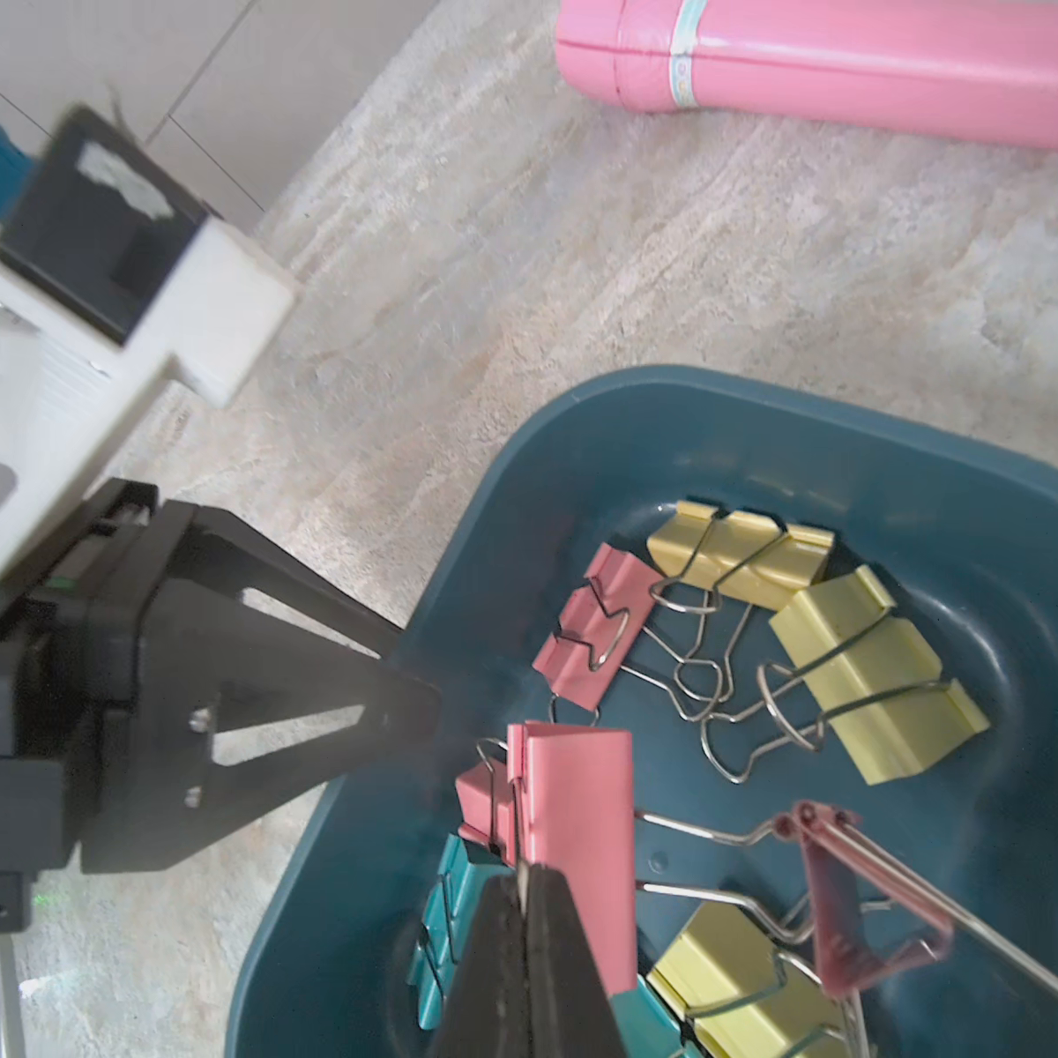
In a photo editor, should I drag the pink clip located at 607,607 right or left to bring it horizontally closer to the pink tube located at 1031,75? Right
To grab the pink clip located at 607,607 from the side while staying clear of the pink tube, approach from its left or right side, camera's view? Left
A scanner reads this picture one horizontal line at a time, beginning with the top line. Which of the pink clip located at 607,607 or the pink tube does it reach first? The pink tube
After rotating the image 180 degrees, would the pink tube be shown higher than the pink clip located at 607,607? No
